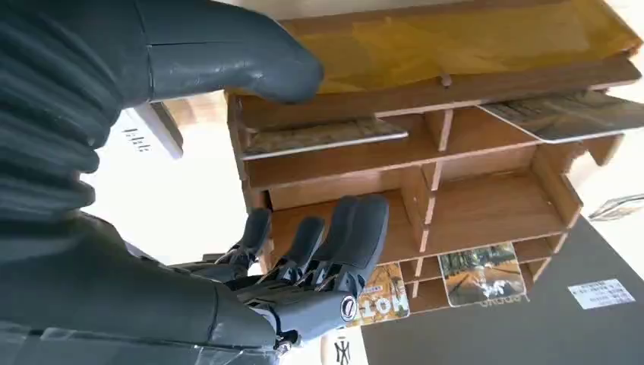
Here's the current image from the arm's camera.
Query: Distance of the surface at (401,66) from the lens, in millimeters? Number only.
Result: 156
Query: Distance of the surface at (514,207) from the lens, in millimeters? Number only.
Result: 220
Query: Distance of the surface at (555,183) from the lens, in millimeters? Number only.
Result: 214
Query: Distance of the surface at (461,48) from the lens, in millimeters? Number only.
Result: 160
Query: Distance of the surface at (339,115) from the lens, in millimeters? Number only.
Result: 144
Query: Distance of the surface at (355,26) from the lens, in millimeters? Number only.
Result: 170
